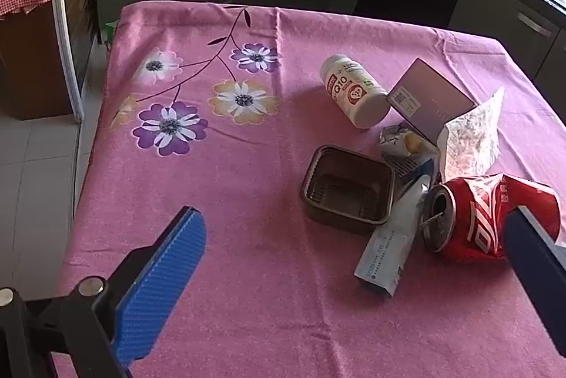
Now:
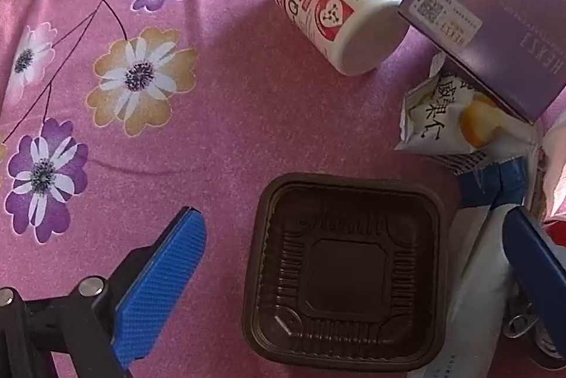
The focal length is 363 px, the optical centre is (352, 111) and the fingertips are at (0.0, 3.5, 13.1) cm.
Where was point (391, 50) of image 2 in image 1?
[380, 120]
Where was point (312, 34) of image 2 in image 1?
[344, 103]
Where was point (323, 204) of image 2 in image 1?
[340, 165]
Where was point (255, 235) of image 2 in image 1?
[310, 166]
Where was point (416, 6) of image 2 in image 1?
[394, 96]
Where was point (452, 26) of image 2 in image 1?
[408, 105]
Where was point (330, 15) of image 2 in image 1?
[355, 93]
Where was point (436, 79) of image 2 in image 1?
[398, 128]
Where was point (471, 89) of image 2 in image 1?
[412, 130]
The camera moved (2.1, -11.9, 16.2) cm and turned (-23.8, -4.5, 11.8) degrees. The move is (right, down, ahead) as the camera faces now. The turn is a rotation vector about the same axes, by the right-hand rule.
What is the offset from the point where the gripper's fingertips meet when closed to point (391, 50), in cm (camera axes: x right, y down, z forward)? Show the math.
In image 1: (380, 120)
Lens distortion: small
With the camera's turn undone = (380, 120) rotated by (23.8, 4.5, -11.8) degrees = (397, -48)
Shift in y = -48 − 50 = -98 px
Pixels from centre = -48 − 111 = -159 px
Depth = (focal length × move down − pixels from centre × move ahead) ÷ shift = (363 × (-11.9) − (-159) × 16.2) ÷ (-98) = (-4319.7 − (-2575.8)) ÷ (-98) = -1743.9 ÷ (-98) = 17.8 cm
Right of the camera = (x − centre x) × depth ÷ focal length = (391 − 352) × 17.8 ÷ 363 = 1.9 cm
Down from the camera = (y − centre y) × depth ÷ focal length = (50 − 111) × 17.8 ÷ 363 = -3.0 cm
Offset = (right, down, depth) − fingertips = (1.9, -3.0, 17.8) − (0.0, 3.5, 13.1) = (1.9, -6.5, 4.7) cm
Would closing now pinch that exact spot? no
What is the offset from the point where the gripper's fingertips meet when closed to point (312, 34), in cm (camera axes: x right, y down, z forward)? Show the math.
In image 1: (344, 103)
Lens distortion: small
With the camera's turn undone = (344, 103) rotated by (23.8, 4.5, -11.8) degrees = (355, -59)
Shift in y = -59 − 34 = -93 px
Pixels from centre = -59 − 111 = -170 px
Depth = (focal length × move down − pixels from centre × move ahead) ÷ shift = (363 × (-11.9) − (-170) × 16.2) ÷ (-93) = (-4319.7 − (-2754)) ÷ (-93) = -1565.7 ÷ (-93) = 16.8 cm
Right of the camera = (x − centre x) × depth ÷ focal length = (312 − 352) × 16.8 ÷ 363 = -1.9 cm
Down from the camera = (y − centre y) × depth ÷ focal length = (34 − 111) × 16.8 ÷ 363 = -3.6 cm
Offset = (right, down, depth) − fingertips = (-1.9, -3.6, 16.8) − (0.0, 3.5, 13.1) = (-1.9, -7.1, 3.7) cm
Would closing now pinch that exact spot? no
